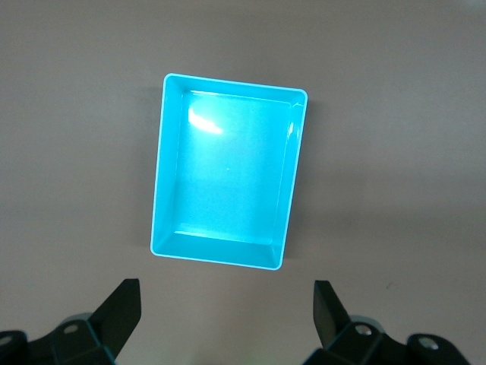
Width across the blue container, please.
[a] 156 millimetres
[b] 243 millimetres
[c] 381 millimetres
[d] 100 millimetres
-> b
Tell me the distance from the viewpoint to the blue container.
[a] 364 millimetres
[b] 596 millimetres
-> b
